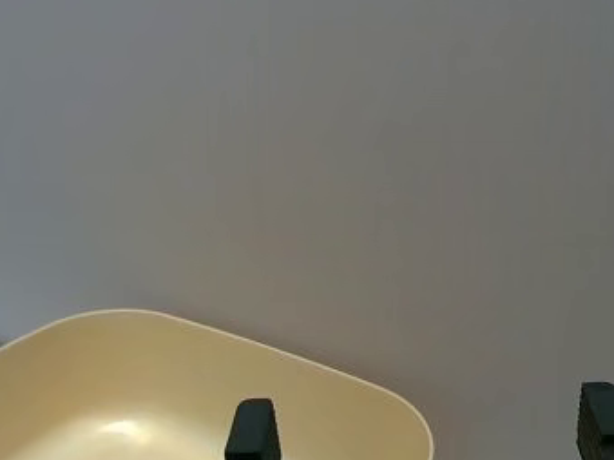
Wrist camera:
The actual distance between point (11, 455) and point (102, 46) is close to 23cm.
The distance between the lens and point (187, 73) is 37cm.
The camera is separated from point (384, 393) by 37cm.
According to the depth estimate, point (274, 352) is 40cm from the camera.
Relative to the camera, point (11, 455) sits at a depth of 42cm.
